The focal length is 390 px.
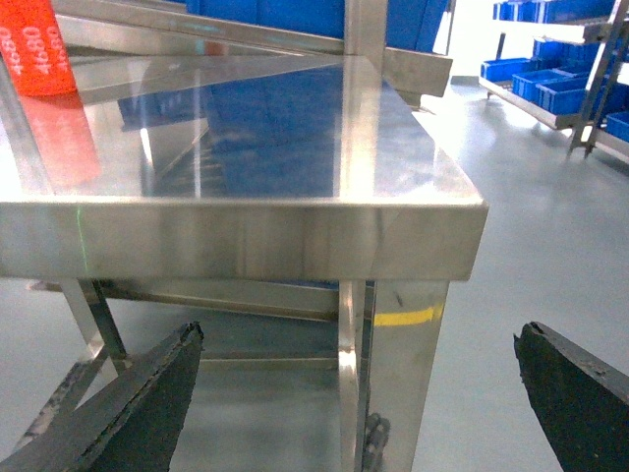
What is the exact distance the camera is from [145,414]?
77 millimetres

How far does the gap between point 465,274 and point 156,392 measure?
165mm

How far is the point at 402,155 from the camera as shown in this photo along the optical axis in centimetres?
24.0

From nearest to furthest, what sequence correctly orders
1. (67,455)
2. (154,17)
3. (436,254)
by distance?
(67,455) < (436,254) < (154,17)

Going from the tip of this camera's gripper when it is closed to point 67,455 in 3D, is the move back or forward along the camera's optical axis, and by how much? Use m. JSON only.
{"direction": "back", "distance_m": 0.040}

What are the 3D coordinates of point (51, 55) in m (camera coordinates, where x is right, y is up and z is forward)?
(-0.241, 0.167, 0.348)

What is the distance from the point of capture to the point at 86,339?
97.5cm

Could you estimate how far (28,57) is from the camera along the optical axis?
1.116 feet

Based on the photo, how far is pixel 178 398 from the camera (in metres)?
0.089

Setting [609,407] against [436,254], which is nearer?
[609,407]

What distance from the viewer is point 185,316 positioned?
4.207 feet

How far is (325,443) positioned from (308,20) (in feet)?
2.940

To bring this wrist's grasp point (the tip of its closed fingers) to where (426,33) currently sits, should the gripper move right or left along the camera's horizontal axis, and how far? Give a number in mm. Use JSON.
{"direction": "right", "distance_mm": 180}

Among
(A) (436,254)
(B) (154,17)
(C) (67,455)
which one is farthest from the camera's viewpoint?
(B) (154,17)

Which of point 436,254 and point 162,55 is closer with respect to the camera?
point 436,254

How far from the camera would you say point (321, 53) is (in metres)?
0.702

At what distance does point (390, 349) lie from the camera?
0.233 meters

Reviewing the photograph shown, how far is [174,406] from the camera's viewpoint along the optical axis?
0.087 meters

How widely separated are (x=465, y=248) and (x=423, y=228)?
0.025 m

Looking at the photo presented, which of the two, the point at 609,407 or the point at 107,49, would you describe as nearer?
the point at 609,407

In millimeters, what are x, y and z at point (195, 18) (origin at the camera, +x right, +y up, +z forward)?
(-218, 385, 668)

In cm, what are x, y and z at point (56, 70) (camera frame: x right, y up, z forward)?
(-24.4, 15.9, 35.8)

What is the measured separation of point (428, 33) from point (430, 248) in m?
0.657

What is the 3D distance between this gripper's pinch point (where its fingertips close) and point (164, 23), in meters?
0.730

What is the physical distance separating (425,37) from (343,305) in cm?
55.3

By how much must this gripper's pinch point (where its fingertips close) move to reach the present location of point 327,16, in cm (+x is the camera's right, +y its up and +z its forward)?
(0.1, 43.0, 59.9)

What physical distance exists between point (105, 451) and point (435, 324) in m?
0.189
